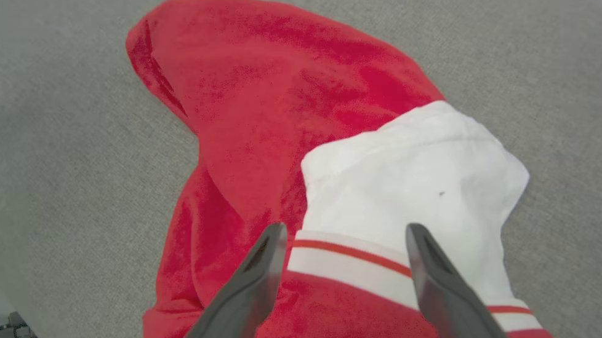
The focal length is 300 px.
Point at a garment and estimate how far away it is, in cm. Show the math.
Location: (278, 81)
Opposite edges: (170, 224), (512, 207)
Apparent span = sqrt((512 - 170)^2 + (224 - 207)^2) = 342 px
Physical span: about 19.9 cm
Distance from the camera = focal length * physical span / apparent span = 300 * 19.9 / 342 = 17.5 cm
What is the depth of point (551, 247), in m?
0.174
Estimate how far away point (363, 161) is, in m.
0.141
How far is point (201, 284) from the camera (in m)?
0.168
